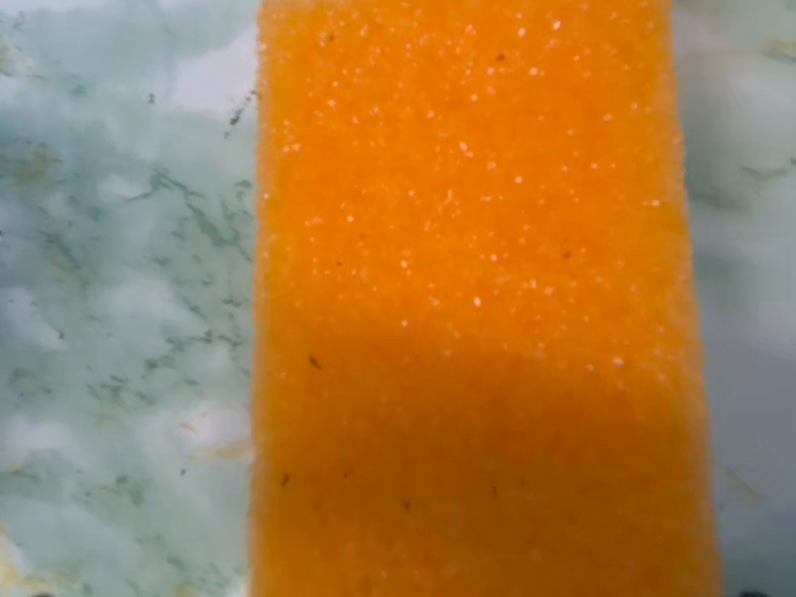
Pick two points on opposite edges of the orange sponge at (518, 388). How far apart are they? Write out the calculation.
Physical size ≈ 6.6 cm
Edge pixels: (254, 412), (702, 372)
Size in pixels = √((702 − 254)² + (412 − 372)²) = 450 px
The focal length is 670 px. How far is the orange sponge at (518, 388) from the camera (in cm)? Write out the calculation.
Depth = focal length × physical size / size in pixels = 670 × 6.6 / 450 = 9.8 cm
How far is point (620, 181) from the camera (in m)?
0.094
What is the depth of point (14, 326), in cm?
15.9
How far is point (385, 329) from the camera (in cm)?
10.2
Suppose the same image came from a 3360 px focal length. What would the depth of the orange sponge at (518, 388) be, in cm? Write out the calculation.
Depth = focal length × physical size / size in pixels = 3360 × 6.6 / 450 = 49.3 cm
